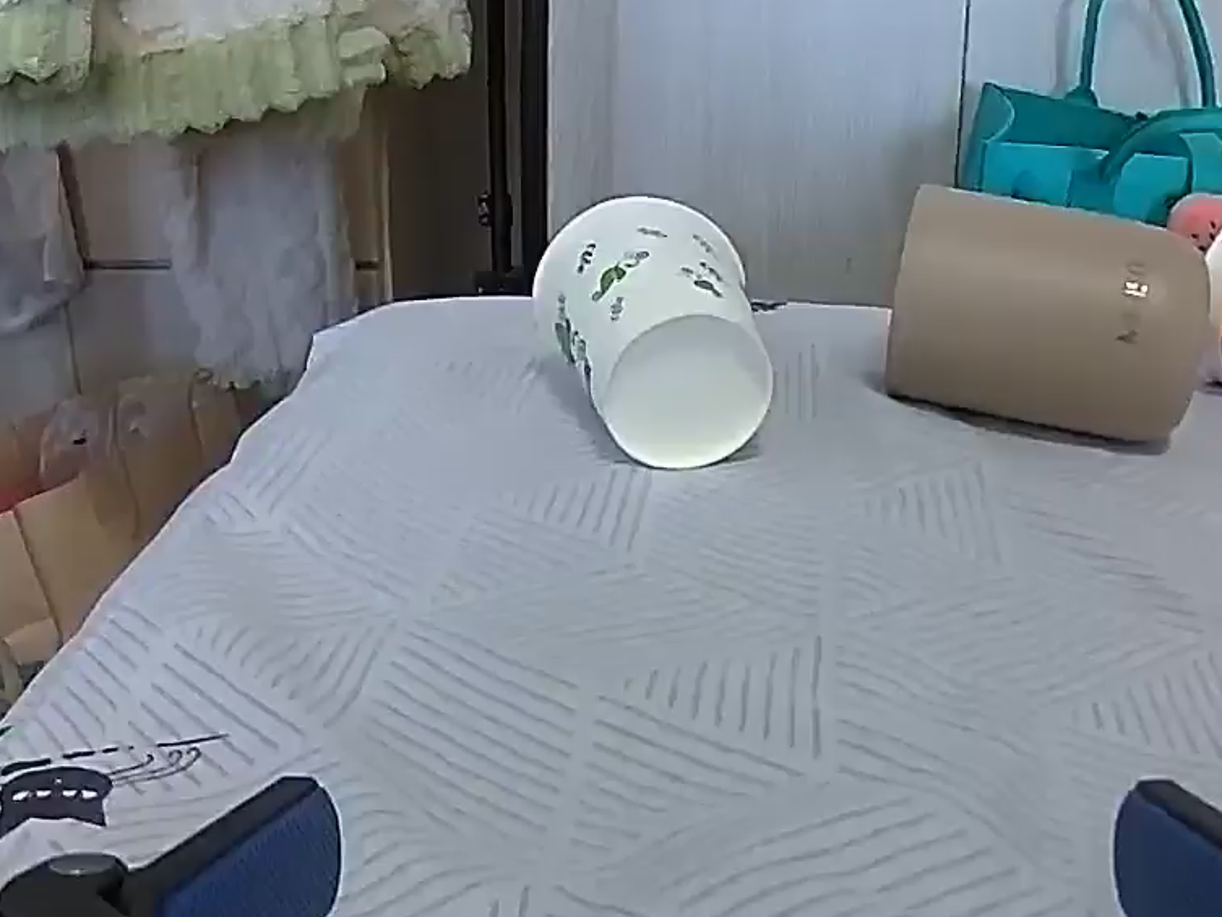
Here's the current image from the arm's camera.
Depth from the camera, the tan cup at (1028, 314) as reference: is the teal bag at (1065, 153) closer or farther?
farther
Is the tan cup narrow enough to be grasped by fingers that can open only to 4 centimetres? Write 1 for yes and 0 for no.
0
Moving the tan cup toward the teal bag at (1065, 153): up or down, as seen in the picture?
up
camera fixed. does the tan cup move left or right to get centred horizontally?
left
